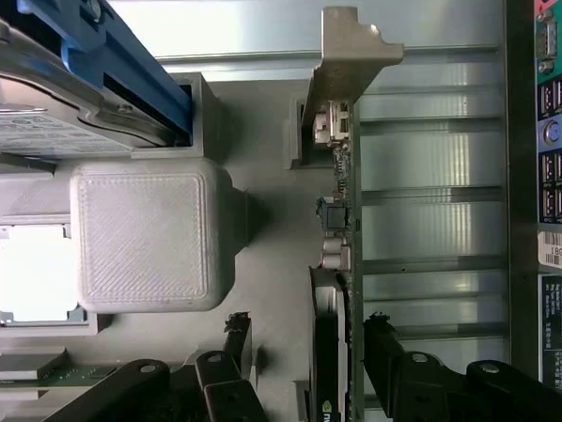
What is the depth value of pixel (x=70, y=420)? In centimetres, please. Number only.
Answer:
7.5
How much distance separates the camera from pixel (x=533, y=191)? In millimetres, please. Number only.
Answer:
192
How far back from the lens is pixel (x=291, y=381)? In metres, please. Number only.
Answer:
0.208
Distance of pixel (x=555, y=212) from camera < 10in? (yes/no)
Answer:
Yes
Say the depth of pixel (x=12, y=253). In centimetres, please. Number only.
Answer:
19.3
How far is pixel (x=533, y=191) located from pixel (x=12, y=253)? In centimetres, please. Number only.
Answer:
27.6
